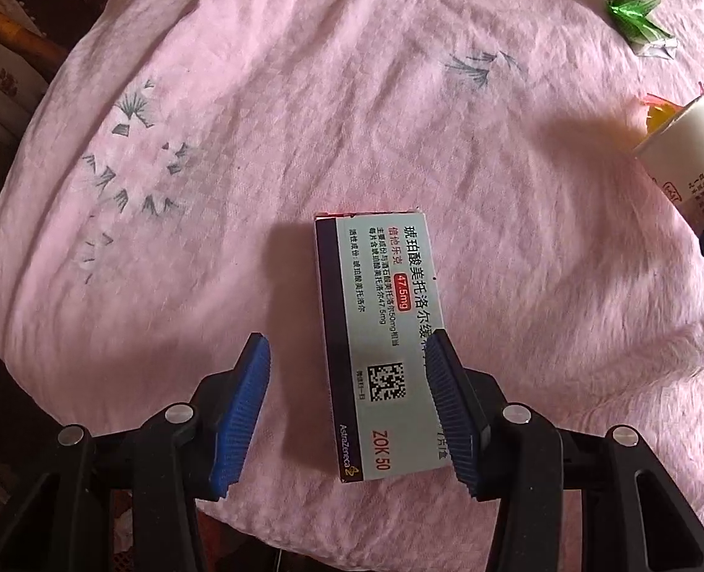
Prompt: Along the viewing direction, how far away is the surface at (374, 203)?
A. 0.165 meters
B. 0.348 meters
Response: A. 0.165 meters

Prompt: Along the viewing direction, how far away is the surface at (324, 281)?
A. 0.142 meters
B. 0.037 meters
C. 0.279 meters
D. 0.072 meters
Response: A. 0.142 meters

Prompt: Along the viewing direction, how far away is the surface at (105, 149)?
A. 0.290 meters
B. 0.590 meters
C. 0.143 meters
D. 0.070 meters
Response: C. 0.143 meters

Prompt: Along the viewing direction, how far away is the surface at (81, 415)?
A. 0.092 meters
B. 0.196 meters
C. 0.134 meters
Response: C. 0.134 meters

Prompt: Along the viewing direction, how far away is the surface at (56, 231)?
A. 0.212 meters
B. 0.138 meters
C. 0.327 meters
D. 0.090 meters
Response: B. 0.138 meters

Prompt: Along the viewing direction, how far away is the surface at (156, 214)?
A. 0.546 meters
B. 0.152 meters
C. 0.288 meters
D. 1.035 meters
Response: B. 0.152 meters

